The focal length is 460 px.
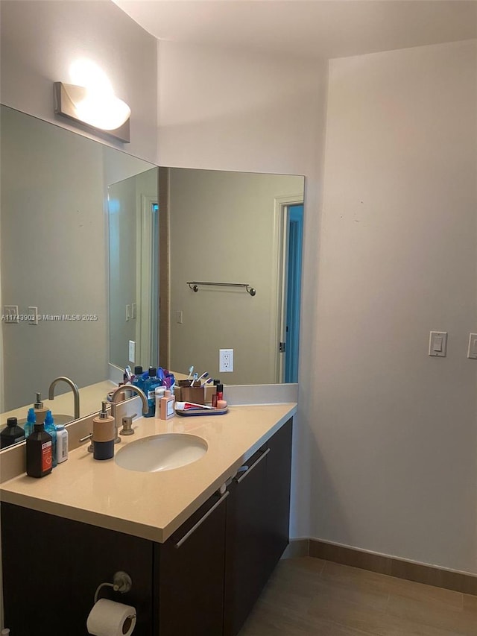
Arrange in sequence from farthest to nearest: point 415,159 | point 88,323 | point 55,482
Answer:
1. point 415,159
2. point 88,323
3. point 55,482

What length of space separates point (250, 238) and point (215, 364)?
2.09 ft

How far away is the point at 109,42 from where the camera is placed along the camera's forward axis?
5.70ft

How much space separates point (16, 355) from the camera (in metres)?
1.40

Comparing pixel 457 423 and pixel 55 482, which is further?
pixel 457 423

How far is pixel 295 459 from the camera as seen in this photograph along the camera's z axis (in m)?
2.31

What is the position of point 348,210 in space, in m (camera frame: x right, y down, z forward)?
(0.52, -0.50, 2.14)

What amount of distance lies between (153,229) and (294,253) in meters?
0.68

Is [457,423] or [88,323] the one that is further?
[457,423]

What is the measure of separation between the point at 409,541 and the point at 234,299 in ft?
4.71

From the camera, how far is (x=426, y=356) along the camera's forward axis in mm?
2086

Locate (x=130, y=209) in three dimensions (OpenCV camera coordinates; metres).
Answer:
(-0.47, -0.47, 1.98)

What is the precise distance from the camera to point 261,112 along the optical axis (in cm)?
211

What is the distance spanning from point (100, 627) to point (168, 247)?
150cm

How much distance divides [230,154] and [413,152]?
82cm

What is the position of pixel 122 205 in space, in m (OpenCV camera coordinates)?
(-0.49, -0.47, 1.92)

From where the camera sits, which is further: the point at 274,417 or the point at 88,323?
the point at 274,417

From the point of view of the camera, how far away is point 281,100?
212 centimetres

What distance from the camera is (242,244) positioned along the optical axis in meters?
2.21

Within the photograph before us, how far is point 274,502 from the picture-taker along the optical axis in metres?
2.04

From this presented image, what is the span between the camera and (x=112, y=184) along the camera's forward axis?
1.83 m

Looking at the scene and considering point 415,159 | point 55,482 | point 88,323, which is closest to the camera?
point 55,482

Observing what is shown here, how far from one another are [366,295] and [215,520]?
1231mm
